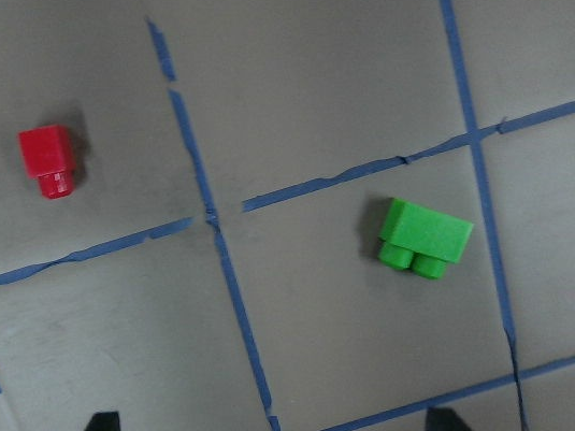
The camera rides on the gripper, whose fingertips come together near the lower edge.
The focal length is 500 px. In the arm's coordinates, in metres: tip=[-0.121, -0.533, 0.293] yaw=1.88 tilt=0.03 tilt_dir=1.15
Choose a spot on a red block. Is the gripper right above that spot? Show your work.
Red block: at (48, 161)
Going straight down, the gripper lands at: (239, 263)
Offset right in the image ≈ -0.152 m
Offset up in the image ≈ 0.093 m
Image right, in the arm's axes = (cos(yaw), sin(yaw)) = (cos(1.88), sin(1.88)) = (-0.304, 0.953)
Image up, in the arm's axes = (-sin(yaw), cos(yaw)) = (-0.953, -0.304)
Move = offset right × image right + offset up × image up = -0.152 × (-0.304, 0.953) + 0.093 × (-0.953, -0.304) = (-0.042, -0.173) m
New position = tip + move = (-0.121, -0.533) + (-0.042, -0.173) = (-0.163, -0.706) m
Length of the move = √((-0.042)² + (-0.173)²) = 0.178 m
Lined up (within 0.02 m)? 0.178 ≥ 0.02, so no
